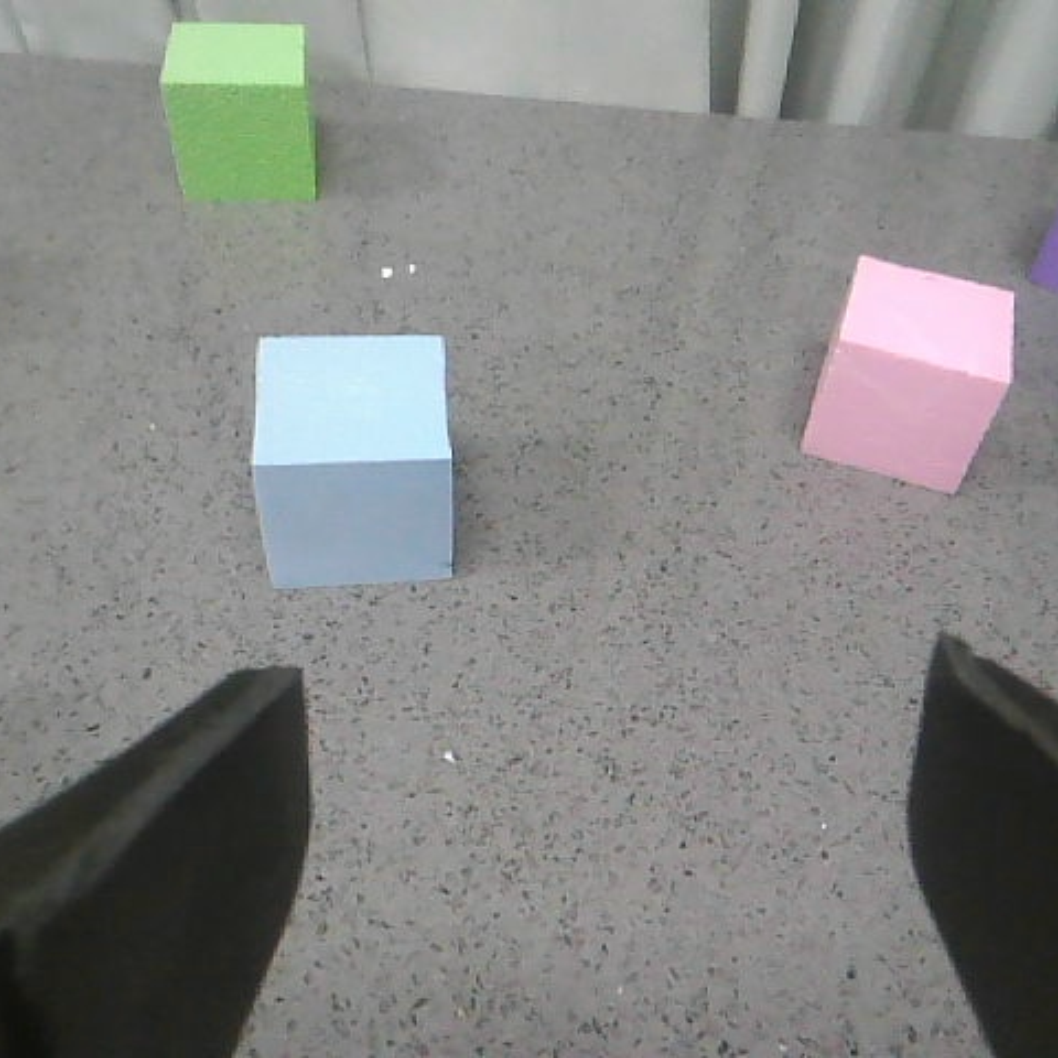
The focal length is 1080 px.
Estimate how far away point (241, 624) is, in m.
0.352
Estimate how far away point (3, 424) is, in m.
0.403
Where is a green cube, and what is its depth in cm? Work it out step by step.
Pixel: (234, 78)
Opposite edges: (166, 111), (309, 111)
Size in pixels = 309 - 166 = 143 px
Real size ≈ 6.1 cm
Distance = focal length * real size / size in pixels = 1080 * 6.1 / 143 = 46.1 cm
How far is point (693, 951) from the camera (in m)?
0.293
